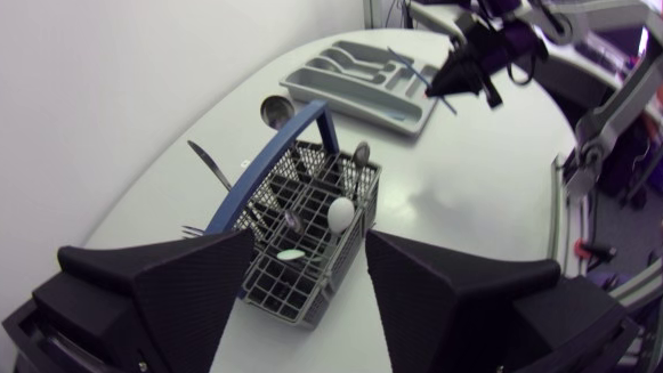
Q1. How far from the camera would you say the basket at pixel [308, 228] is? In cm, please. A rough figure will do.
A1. It's about 29 centimeters away.

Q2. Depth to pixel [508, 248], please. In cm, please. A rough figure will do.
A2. I'd say 35 centimeters.

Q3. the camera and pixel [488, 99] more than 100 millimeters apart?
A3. Yes.

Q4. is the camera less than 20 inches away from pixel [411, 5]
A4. No.

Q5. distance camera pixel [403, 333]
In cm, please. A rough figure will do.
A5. Roughly 7 centimeters.

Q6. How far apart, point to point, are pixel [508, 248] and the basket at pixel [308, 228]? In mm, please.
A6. Close to 332 millimeters.

